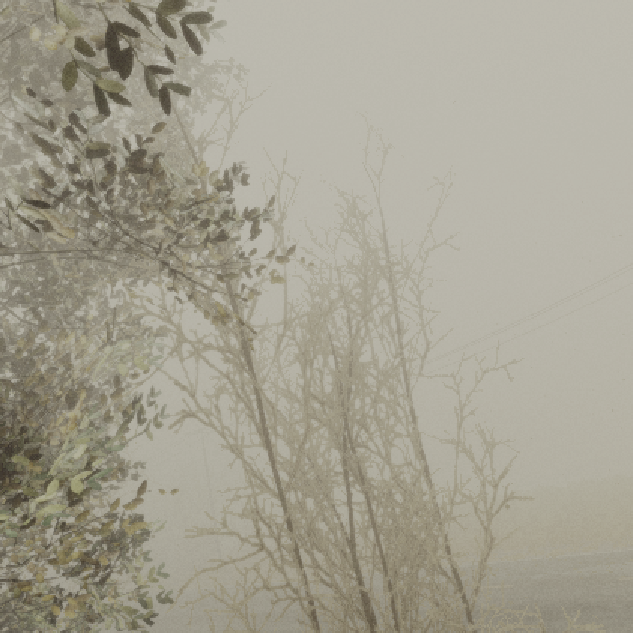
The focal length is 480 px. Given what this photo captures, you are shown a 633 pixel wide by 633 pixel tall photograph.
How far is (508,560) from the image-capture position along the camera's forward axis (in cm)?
1973

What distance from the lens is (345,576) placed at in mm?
7835

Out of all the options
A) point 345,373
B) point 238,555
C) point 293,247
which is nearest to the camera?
point 293,247

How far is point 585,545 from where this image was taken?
18820 millimetres

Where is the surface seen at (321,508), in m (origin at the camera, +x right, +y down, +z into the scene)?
(0.14, 3.31, 8.22)

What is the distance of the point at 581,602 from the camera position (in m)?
12.6

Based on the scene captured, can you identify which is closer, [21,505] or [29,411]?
[29,411]

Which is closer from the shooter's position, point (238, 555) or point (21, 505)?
point (21, 505)

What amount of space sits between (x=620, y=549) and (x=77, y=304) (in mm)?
19878

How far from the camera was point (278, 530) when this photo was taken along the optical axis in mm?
6742

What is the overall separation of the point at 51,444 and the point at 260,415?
166 inches

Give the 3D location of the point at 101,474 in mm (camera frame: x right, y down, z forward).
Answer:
(-1930, 1466, 4676)

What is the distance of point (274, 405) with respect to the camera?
7.06m

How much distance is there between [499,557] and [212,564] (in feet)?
105

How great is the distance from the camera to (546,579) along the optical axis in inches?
597

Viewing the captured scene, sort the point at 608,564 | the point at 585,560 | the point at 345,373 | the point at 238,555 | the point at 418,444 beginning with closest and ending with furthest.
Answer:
the point at 418,444
the point at 345,373
the point at 608,564
the point at 585,560
the point at 238,555

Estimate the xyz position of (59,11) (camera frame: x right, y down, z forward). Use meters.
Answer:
(-1.31, -1.59, 2.73)

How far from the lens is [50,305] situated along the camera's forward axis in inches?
311

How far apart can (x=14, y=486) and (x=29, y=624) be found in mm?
5600

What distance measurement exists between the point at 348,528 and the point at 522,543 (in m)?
26.4

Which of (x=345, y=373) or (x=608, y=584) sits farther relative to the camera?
(x=608, y=584)
